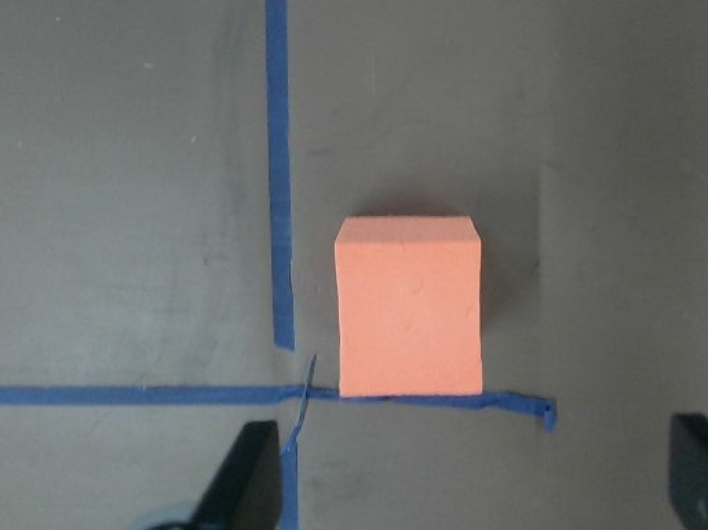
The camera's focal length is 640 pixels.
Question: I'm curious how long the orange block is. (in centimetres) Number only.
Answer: 7.9

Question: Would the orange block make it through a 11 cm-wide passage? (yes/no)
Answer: Yes.

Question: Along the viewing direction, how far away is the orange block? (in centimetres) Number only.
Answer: 24.8

